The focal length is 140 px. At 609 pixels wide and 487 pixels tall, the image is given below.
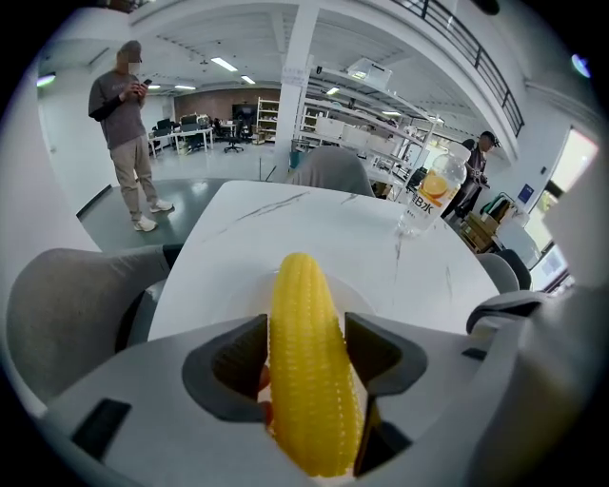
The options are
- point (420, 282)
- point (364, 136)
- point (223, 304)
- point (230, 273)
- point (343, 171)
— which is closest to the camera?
point (223, 304)

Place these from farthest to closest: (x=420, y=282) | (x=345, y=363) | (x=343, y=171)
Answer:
(x=343, y=171) > (x=420, y=282) > (x=345, y=363)

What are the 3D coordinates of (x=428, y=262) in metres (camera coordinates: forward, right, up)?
(0.217, 0.230, -0.036)

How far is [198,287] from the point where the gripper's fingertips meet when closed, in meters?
0.113

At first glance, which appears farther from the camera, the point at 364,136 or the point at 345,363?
the point at 364,136

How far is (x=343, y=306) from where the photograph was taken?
5.52 inches

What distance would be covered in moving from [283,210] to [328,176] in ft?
1.555

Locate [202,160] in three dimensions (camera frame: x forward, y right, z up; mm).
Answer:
(2958, -2659, 2172)

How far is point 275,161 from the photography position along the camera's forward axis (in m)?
1.655

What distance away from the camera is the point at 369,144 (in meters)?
1.653

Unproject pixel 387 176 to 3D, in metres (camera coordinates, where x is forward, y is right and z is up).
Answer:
(2.261, 1.506, 1.224)

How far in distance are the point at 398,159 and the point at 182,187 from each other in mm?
3228

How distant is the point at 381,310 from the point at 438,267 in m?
0.186

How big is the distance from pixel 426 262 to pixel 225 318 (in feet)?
1.029

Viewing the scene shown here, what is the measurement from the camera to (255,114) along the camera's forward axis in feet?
13.797

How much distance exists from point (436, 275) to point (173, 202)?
2249 mm

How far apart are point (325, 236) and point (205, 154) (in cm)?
505.8

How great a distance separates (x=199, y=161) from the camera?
9.476 feet

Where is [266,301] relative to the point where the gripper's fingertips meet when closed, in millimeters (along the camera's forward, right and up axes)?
(14, -43, 0)

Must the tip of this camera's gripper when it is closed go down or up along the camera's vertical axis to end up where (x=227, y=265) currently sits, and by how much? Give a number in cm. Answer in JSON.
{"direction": "up", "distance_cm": 2.9}

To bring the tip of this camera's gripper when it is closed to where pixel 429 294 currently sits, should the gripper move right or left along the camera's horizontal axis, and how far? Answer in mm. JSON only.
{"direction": "right", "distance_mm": 177}

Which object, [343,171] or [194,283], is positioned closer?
[194,283]

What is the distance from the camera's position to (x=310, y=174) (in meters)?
0.596

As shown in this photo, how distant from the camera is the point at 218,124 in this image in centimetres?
436.4

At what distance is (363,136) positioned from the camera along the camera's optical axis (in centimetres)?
158.5

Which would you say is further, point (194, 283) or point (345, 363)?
point (194, 283)

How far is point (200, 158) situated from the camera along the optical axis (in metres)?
3.065
